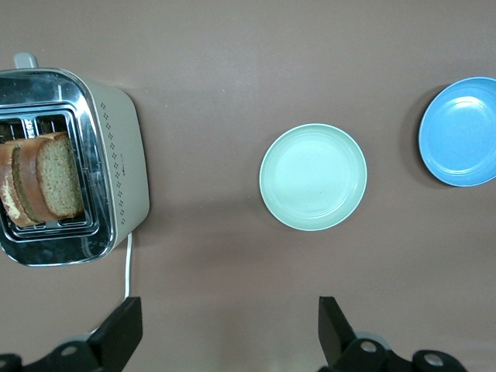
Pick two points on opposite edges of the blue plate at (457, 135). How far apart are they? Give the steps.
Physical size ≈ 18.8 cm
Edges: (457, 82), (457, 185)
Size in the image = 185 - 82 = 103 px
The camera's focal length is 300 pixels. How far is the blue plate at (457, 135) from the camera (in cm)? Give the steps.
Distance from the camera = focal length · physical size / size in the image = 300 · 18.8 / 103 = 54.8 cm
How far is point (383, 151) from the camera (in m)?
0.567
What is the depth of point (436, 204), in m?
0.591
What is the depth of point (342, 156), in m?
0.558
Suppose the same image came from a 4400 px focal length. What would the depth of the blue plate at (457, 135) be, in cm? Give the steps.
Distance from the camera = focal length · physical size / size in the image = 4400 · 18.8 / 103 = 803.1 cm
